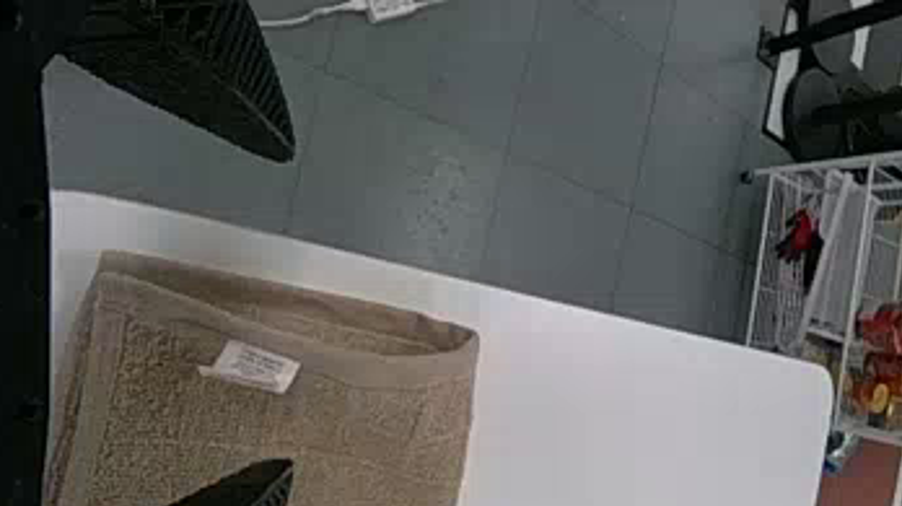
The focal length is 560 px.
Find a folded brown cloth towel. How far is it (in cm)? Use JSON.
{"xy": [371, 439], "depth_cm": 26.4}
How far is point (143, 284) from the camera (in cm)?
20.8
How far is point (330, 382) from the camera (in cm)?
24.8
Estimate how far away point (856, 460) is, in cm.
237.3
